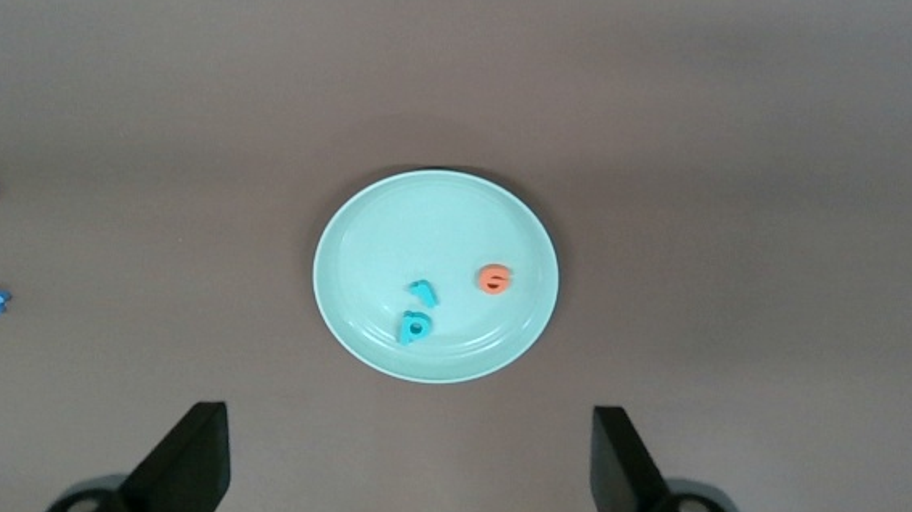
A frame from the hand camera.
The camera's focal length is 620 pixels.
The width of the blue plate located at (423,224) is 20 cm.
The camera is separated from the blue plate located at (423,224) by 51 cm.
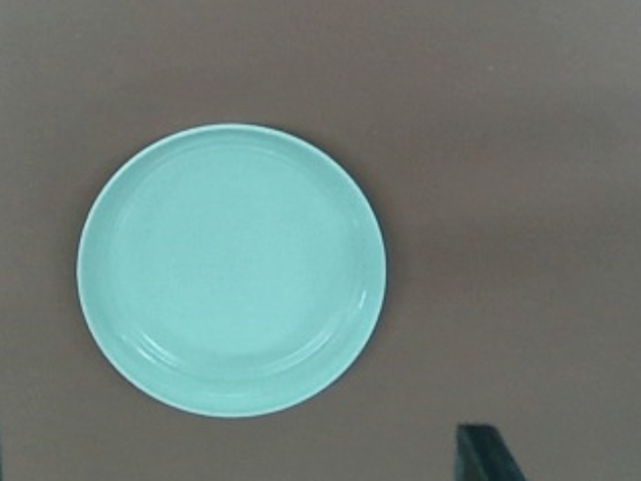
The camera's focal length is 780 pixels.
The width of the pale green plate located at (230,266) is 20 cm.
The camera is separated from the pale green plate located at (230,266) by 52 cm.
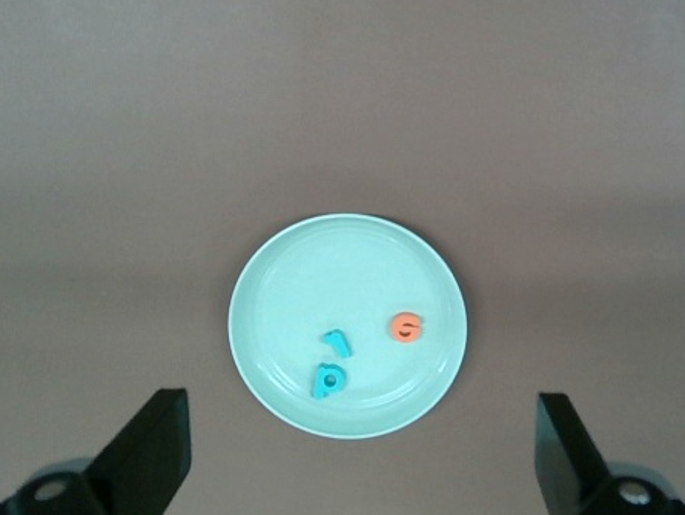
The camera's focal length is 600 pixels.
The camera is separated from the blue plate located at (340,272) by 51 cm.
